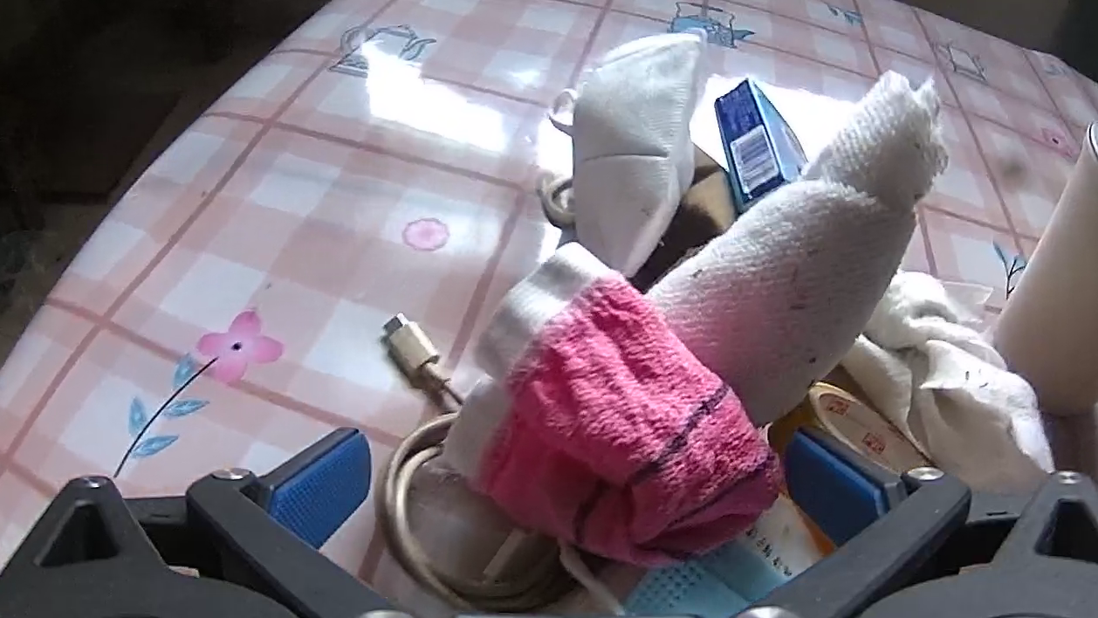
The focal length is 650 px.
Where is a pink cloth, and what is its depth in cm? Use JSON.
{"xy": [624, 451], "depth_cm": 13.1}
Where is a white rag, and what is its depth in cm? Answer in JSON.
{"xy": [924, 368], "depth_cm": 18.8}
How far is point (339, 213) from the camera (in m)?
0.252
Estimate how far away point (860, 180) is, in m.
0.149
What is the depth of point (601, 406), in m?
0.135
